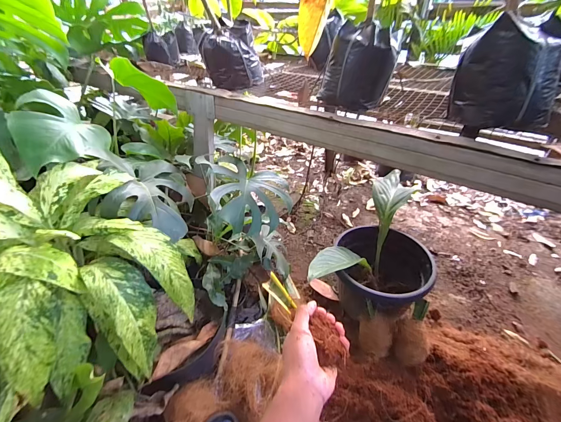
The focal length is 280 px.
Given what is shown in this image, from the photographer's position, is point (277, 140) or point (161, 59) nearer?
point (161, 59)

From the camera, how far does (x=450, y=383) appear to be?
802 mm

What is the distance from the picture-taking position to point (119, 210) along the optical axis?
0.707 metres

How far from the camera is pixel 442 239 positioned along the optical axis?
140.5 centimetres

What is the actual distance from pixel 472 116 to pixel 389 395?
2.390ft

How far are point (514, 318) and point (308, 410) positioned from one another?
1.135 metres

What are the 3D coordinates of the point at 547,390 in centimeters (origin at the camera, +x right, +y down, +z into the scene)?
(76.5, 51.5, 81.1)

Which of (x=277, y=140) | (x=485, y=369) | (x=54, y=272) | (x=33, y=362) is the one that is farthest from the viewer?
(x=277, y=140)

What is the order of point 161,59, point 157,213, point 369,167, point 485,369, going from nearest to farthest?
point 157,213, point 485,369, point 161,59, point 369,167

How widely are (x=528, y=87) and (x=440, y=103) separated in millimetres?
248

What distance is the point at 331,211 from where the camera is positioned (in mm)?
1562

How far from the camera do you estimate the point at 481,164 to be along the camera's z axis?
56.1cm

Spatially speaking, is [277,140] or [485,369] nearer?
[485,369]

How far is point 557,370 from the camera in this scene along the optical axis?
0.882 m

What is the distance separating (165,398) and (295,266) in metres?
0.676

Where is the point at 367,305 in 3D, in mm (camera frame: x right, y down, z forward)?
(271, 296, 882)

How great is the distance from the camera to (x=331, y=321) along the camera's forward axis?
1.381 ft

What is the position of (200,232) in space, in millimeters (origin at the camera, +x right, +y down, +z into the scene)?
(-306, 81, 1083)

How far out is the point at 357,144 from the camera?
0.686m

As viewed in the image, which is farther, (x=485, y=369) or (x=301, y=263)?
(x=301, y=263)

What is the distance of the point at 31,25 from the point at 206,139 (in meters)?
0.848

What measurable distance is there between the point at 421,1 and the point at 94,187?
5.750ft

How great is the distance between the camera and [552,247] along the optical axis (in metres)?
1.366
